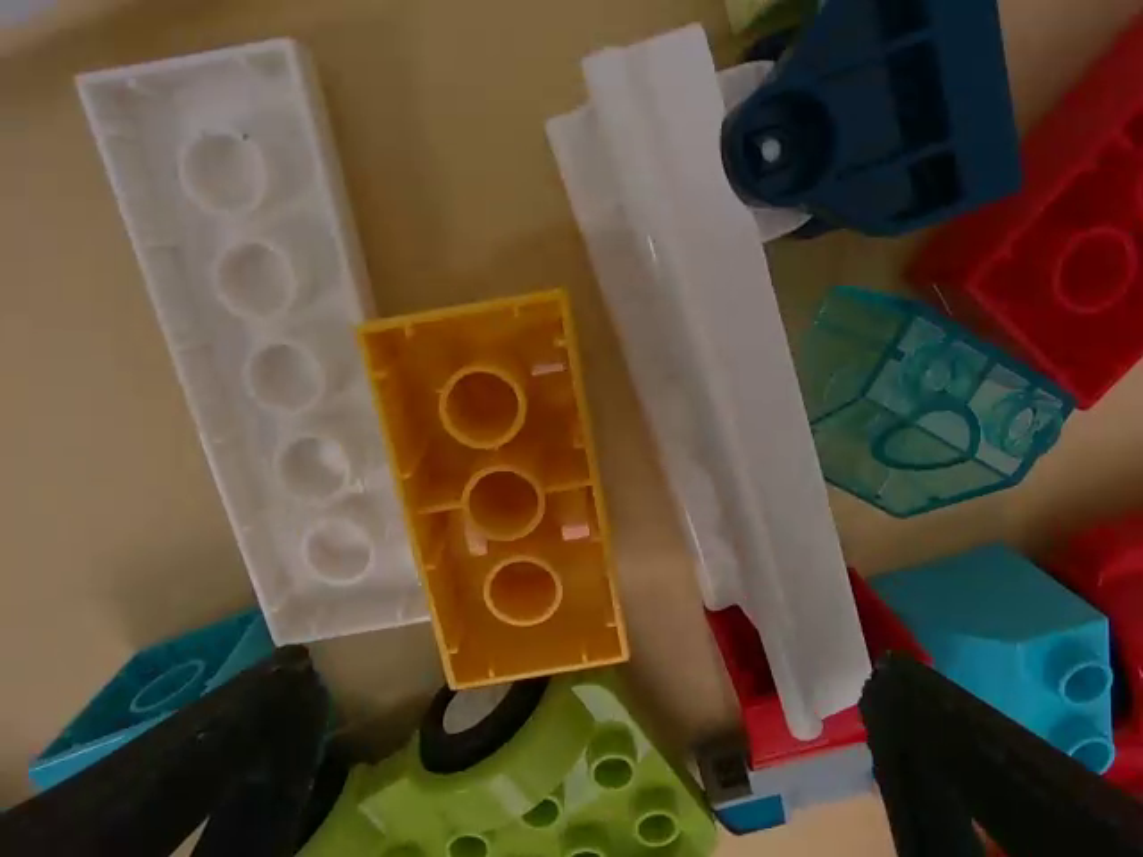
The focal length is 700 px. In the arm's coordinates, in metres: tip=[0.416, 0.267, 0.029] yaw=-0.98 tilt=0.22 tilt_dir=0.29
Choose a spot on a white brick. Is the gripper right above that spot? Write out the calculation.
White brick: at (265, 341)
Spot straight below the gripper: (578, 583)
Offset right in the picture ≈ -0.050 m
Offset up in the picture ≈ 0.043 m
Picture right, in the arm's axes = (cos(yaw), sin(yaw)) = (cos(-0.98), sin(-0.98)) = (0.557, -0.830)
Picture up, in the arm's axes = (-sin(yaw), cos(yaw)) = (0.830, 0.557)
Move = offset right * picture right + offset up * picture up = -0.050 * (0.557, -0.830) + 0.043 * (0.830, 0.557) = (0.008, 0.065) m
Goal = tip + move = (0.416, 0.267) + (0.008, 0.065) = (0.424, 0.332) m
Distance to move = sqrt(0.008^2 + 0.065^2) = 0.065 m
Lined up (within 0.02 m)? 0.065 >= 0.02, so no
